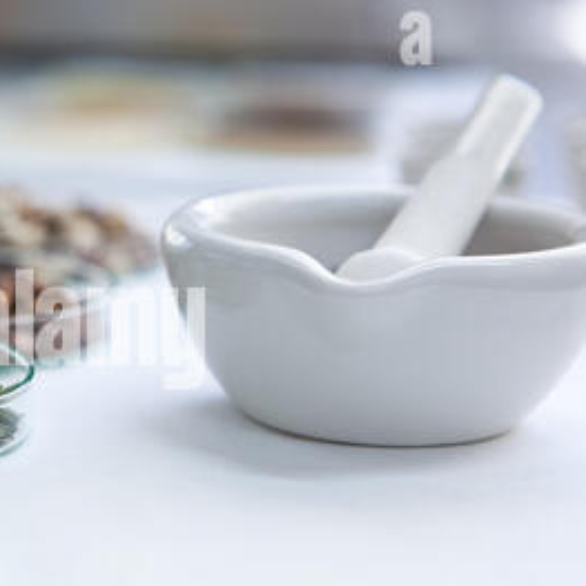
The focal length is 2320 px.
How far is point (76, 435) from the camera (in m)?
0.59
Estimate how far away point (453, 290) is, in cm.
55.0
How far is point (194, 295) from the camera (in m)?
0.58
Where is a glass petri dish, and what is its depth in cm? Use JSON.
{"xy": [14, 330], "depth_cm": 63.9}
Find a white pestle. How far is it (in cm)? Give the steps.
Pixel: (453, 186)
Edge pixels: (377, 279), (533, 90)
Size in pixels = sqrt((533 - 377)**2 + (279 - 90)**2) = 245 px
True size ~ 6.4 cm
Distance = focal length * true size / size in pixels = 2320 * 6.4 / 245 = 60.6 cm
